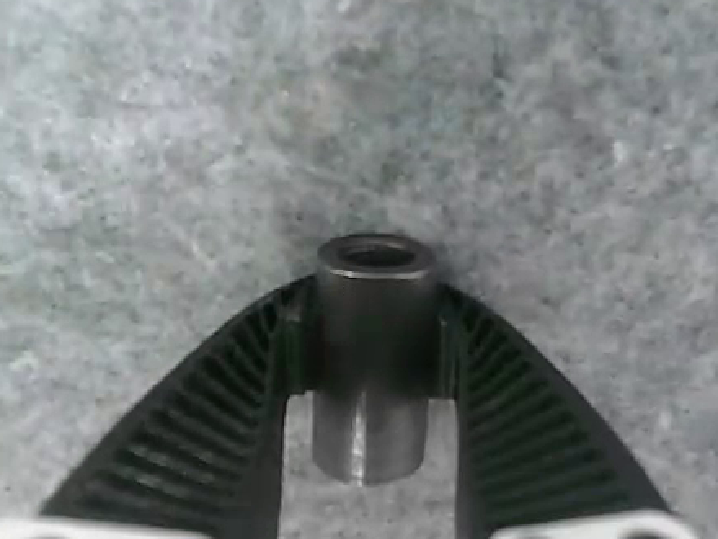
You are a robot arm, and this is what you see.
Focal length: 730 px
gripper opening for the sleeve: 1.9 centimetres
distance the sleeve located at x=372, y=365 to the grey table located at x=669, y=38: 6.5 centimetres
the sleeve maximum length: 3.8 centimetres
